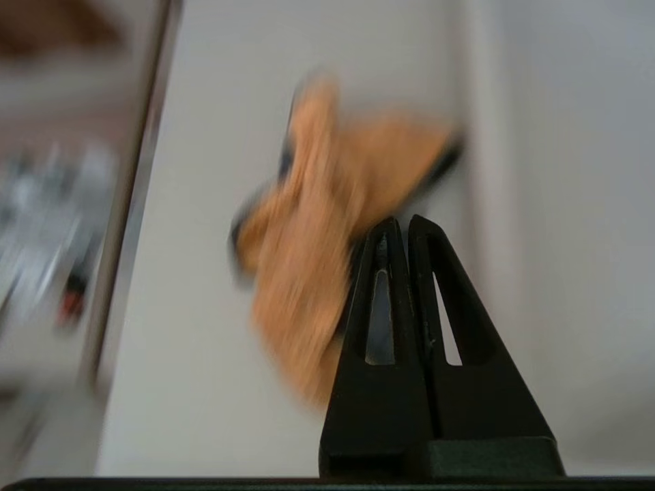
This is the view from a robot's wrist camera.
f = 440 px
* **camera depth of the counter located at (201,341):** 27.8 centimeters
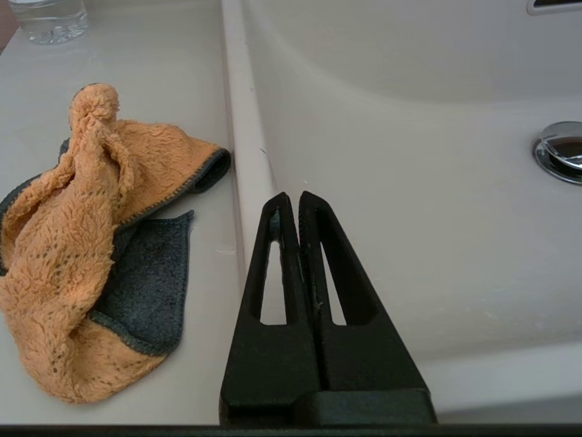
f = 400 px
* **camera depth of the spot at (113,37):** 39.5 centimeters
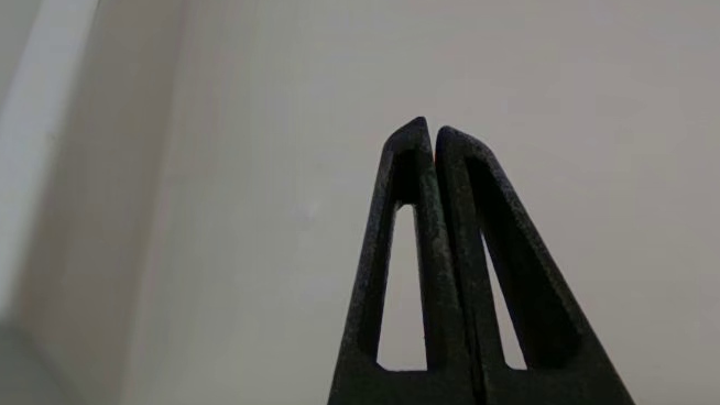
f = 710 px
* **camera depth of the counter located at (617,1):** 28.7 centimeters
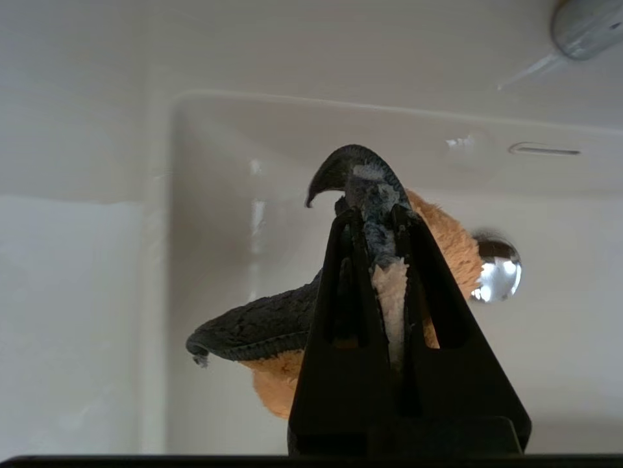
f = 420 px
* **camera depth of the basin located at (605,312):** 41.5 centimeters
